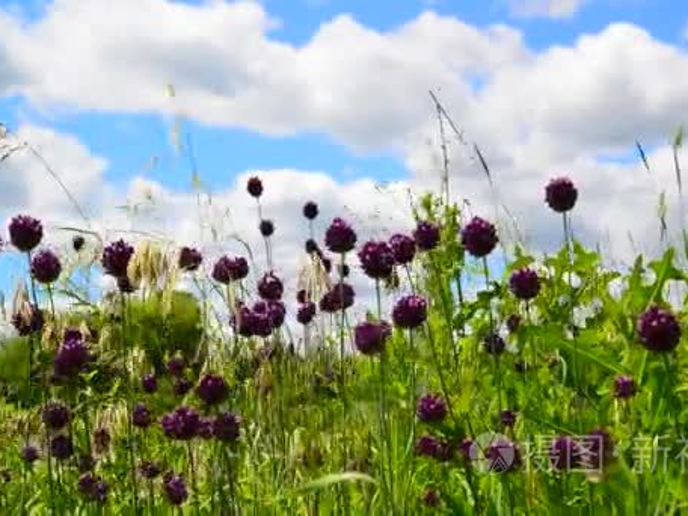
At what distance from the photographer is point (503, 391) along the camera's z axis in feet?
10.8

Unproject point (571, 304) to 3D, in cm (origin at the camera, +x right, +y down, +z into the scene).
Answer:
(52, 11, 248)

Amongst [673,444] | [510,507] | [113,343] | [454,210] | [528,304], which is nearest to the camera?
[510,507]

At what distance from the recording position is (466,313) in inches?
131

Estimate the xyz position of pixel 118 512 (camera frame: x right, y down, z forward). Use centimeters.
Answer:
(-76, 86, 367)

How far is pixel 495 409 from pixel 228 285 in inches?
42.3

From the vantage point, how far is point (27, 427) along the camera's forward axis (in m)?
3.82

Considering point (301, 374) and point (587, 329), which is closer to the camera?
point (587, 329)

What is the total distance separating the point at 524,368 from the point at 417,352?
42 cm

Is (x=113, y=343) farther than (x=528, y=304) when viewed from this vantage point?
Yes

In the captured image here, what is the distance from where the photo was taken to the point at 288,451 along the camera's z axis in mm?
3248

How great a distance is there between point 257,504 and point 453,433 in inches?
28.9

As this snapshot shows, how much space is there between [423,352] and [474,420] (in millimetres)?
377

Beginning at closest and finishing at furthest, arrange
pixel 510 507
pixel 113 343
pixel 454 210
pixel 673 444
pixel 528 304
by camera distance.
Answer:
1. pixel 510 507
2. pixel 673 444
3. pixel 528 304
4. pixel 454 210
5. pixel 113 343

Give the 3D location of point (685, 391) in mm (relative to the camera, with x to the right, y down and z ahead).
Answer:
(958, 374, 3035)

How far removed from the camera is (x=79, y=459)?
3.69m

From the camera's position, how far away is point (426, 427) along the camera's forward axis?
315 cm

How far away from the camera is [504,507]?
99.4 inches

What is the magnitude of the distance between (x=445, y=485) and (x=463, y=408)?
0.94ft

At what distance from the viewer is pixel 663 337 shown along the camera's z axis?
199cm

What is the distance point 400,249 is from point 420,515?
748mm

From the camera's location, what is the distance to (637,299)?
2.90 metres
